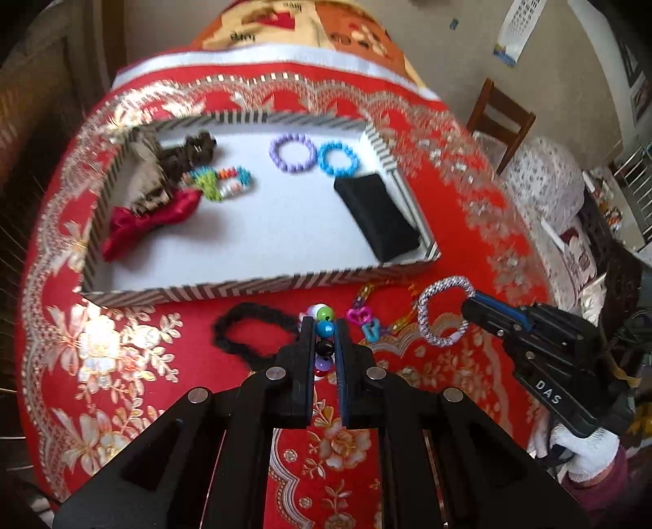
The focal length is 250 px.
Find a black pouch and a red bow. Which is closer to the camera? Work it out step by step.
Black pouch: pixel (390, 236), depth ≈ 23.7 cm
Red bow: pixel (127, 228), depth ≈ 17.5 cm
Compare the depths: 17.5 < 23.7
Closer to the camera: red bow
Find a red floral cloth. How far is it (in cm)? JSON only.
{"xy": [134, 370], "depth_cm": 15.2}
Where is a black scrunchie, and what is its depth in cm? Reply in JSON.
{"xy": [268, 315], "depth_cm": 20.4}
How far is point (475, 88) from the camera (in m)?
0.700
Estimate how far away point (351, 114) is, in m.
0.377
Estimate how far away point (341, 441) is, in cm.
17.2
